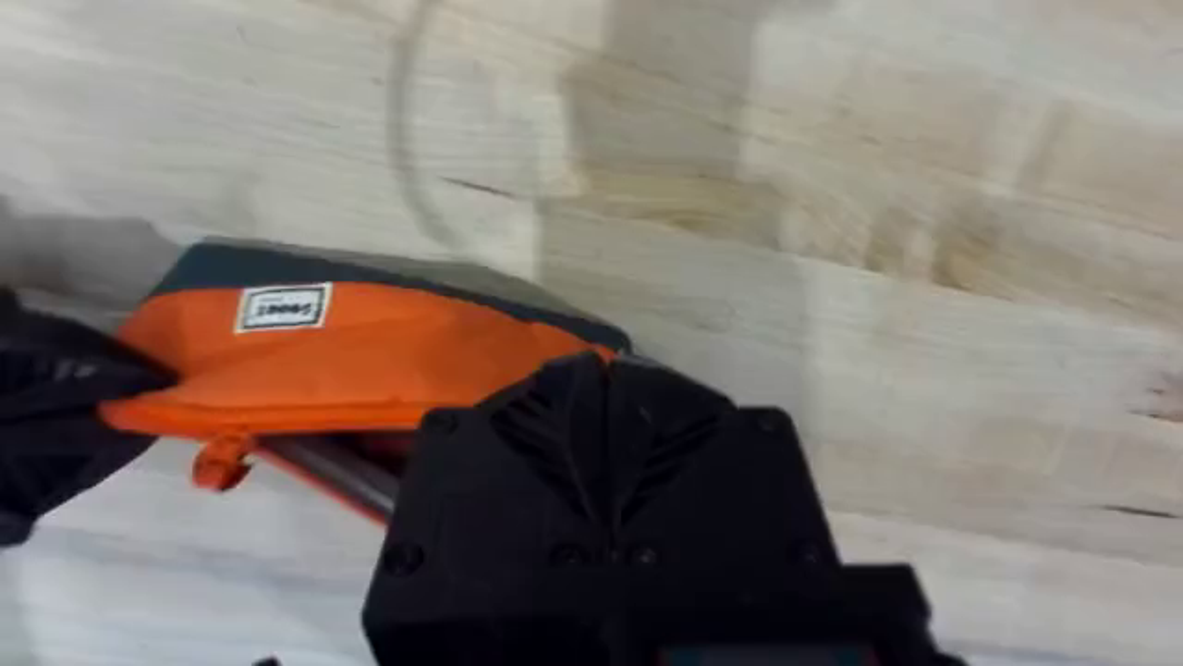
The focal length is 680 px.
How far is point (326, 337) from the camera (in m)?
0.263
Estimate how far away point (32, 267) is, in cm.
30.3
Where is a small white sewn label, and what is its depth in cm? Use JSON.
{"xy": [289, 306], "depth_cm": 27.4}
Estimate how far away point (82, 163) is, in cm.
28.6
